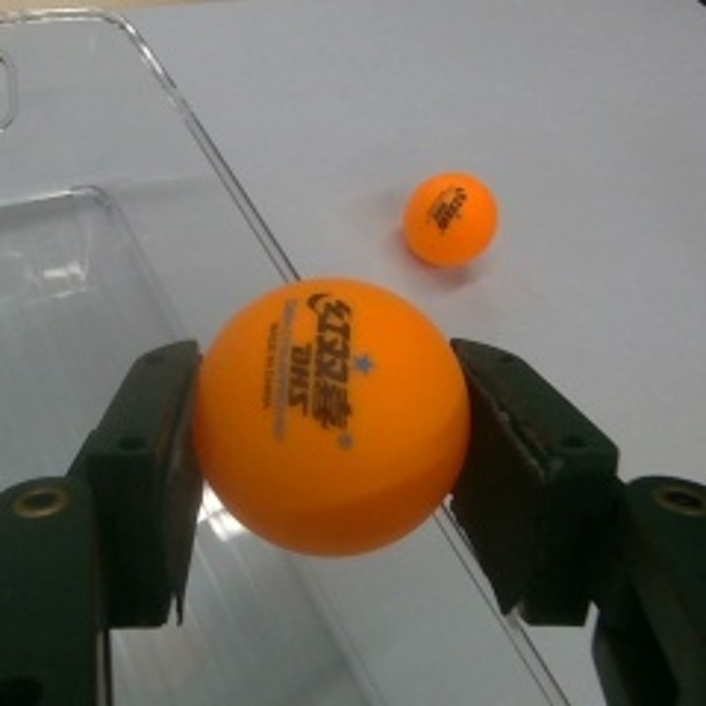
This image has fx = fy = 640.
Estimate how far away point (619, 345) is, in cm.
29.6
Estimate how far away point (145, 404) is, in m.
0.082
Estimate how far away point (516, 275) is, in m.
0.303
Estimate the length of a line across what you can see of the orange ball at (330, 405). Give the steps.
Physical size ≈ 3.3 cm
Edges: (330, 280), (330, 554)
Apparent size = 554 - 280 = 274 px
